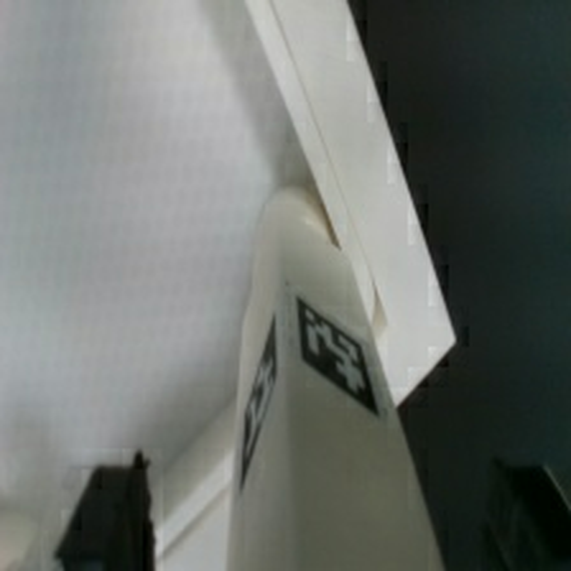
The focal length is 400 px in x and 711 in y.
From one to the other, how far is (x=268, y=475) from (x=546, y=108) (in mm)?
156

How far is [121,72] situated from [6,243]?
0.065 meters

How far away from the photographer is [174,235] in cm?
17.0

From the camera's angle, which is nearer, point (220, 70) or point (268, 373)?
point (268, 373)

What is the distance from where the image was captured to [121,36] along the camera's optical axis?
15.3 centimetres

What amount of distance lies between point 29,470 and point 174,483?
0.234 ft

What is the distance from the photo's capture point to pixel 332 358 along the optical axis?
0.096 metres

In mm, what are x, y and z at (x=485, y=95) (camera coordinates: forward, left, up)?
(166, -80, 43)

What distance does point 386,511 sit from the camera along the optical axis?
0.235 feet

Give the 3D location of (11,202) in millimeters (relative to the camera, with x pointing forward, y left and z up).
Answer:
(164, 113, 18)

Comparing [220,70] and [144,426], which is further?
[144,426]

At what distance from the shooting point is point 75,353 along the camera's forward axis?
0.589ft

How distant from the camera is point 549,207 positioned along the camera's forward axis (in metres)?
0.177

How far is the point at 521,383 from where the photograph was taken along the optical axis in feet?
0.639

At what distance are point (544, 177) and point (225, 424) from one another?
0.498 feet

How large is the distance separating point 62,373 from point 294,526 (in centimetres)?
15.8

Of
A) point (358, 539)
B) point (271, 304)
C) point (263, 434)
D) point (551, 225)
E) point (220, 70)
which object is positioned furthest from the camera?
point (551, 225)

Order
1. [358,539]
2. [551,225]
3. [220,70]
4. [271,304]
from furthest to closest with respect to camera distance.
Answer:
1. [551,225]
2. [220,70]
3. [271,304]
4. [358,539]

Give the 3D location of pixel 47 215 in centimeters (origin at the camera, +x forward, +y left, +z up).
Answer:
(16.6, 10.0, 1.5)

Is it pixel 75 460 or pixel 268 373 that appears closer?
pixel 268 373

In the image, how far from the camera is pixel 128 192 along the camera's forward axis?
0.166 meters

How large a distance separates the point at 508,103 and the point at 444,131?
0.027 meters

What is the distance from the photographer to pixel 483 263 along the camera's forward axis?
181mm
